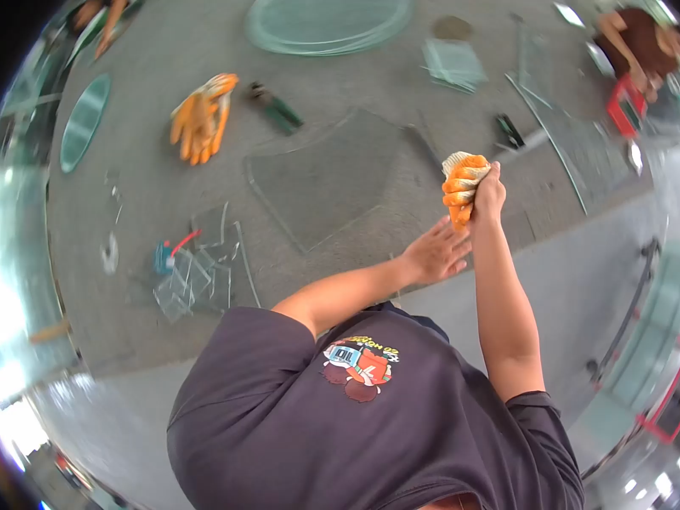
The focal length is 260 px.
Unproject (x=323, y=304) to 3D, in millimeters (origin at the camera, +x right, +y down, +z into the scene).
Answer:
(-25, 73, 386)

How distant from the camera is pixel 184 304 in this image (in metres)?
0.603

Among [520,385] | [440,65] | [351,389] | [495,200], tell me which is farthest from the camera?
[440,65]

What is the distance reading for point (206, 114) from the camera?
0.527 metres

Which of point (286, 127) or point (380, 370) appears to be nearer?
point (380, 370)

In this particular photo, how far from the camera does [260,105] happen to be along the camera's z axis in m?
0.545

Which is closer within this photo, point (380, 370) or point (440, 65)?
point (380, 370)

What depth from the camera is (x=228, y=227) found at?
589 millimetres

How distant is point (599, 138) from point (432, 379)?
0.934m

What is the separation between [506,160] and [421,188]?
0.785ft

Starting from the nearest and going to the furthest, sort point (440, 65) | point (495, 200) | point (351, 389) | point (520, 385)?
point (351, 389), point (520, 385), point (495, 200), point (440, 65)

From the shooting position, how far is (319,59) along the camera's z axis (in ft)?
1.671

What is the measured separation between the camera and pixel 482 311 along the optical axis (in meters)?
0.353

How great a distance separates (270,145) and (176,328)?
556 millimetres

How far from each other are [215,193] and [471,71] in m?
0.702

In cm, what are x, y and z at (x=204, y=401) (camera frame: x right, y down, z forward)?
(-10.2, 10.4, 15.1)

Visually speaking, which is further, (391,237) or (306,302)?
(391,237)

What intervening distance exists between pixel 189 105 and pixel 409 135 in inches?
22.37

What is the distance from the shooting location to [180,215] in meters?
0.592

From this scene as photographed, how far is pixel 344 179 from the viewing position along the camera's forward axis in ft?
1.844

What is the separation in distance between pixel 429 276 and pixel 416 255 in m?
0.048

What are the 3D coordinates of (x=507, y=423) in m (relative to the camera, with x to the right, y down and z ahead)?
(0.181, 0.188, 0.201)

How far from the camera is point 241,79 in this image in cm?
52.8
